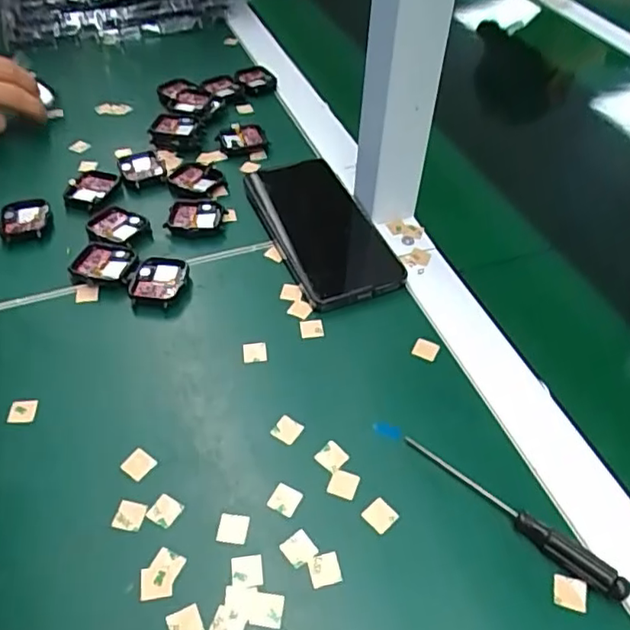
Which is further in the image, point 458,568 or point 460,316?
point 460,316

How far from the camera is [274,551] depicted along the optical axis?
317mm

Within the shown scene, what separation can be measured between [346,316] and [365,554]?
6.78 inches

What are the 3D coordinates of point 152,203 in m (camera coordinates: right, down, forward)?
(-0.139, -0.096, 0.512)

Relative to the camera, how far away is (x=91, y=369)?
402mm

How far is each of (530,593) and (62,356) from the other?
326 mm

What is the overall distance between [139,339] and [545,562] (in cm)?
29.1

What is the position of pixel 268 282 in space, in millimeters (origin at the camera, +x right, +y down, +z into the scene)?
(-36, -25, 455)

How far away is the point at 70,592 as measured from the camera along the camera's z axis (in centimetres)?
29.9

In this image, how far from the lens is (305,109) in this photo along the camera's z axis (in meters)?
0.653

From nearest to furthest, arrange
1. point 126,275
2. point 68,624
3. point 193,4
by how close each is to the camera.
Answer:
point 68,624, point 126,275, point 193,4

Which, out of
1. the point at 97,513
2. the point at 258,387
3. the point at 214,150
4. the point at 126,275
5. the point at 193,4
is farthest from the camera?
the point at 193,4

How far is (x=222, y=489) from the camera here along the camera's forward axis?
340mm

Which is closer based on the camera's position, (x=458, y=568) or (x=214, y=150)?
(x=458, y=568)

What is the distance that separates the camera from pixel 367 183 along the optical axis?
0.484 metres

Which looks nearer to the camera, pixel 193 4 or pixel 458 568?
pixel 458 568

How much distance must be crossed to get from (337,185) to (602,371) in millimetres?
558

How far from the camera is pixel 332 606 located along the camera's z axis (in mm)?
298

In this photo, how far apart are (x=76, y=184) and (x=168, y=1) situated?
356 mm

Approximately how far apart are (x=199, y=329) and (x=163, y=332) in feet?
0.086

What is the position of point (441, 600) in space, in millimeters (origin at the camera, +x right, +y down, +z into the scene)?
(64, 144, 301)

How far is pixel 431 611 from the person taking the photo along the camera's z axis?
29.8 centimetres

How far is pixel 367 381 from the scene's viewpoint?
0.389 meters
